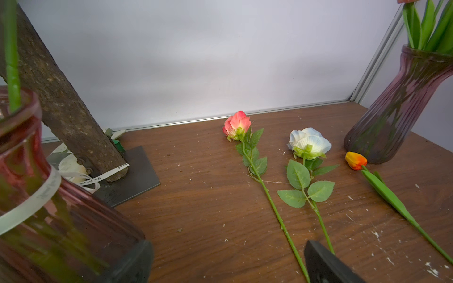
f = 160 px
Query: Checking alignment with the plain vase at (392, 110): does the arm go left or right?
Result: Measured against the claw, the plain vase at (392, 110) lies right.
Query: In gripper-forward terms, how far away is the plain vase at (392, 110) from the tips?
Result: Along where the gripper points, the separation between its tips and the plain vase at (392, 110) is 10.4in.
